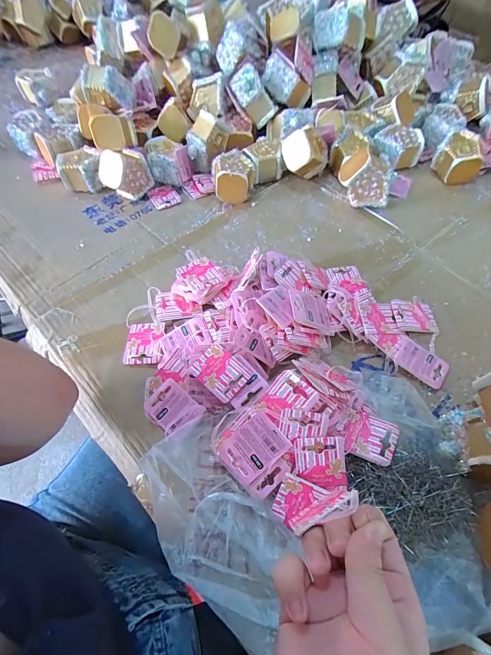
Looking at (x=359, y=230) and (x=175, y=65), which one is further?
(x=175, y=65)

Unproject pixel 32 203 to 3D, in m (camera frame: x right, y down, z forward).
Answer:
(-0.372, -0.206, 0.598)

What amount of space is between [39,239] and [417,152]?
0.648 metres

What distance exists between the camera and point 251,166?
22.12 inches

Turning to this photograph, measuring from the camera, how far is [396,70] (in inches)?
24.93

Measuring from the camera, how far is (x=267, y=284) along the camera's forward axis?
1.323 ft

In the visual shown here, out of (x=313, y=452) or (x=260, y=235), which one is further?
(x=260, y=235)

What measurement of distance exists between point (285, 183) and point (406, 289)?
11.37 inches

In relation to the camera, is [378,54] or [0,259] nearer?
[0,259]

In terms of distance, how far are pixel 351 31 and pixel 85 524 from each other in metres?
0.873

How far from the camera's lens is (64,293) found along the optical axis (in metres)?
0.466

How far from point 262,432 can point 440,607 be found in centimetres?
20.1

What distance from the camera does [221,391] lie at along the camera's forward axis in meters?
0.339

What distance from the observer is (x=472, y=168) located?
563 millimetres

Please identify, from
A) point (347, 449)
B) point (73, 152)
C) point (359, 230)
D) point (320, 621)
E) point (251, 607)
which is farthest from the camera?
point (73, 152)

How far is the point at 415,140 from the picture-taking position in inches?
23.10

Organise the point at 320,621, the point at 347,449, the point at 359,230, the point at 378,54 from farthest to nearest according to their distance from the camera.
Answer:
the point at 378,54
the point at 359,230
the point at 347,449
the point at 320,621

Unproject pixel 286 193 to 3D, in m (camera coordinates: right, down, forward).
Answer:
(0.072, -0.219, 0.585)

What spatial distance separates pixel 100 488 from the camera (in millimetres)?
401

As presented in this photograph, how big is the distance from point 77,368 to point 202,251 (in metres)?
0.246

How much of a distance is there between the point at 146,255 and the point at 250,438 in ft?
1.130

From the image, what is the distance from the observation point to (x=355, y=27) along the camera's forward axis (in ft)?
2.017

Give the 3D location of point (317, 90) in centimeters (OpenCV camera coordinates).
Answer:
(13.0, -40.9, 63.2)
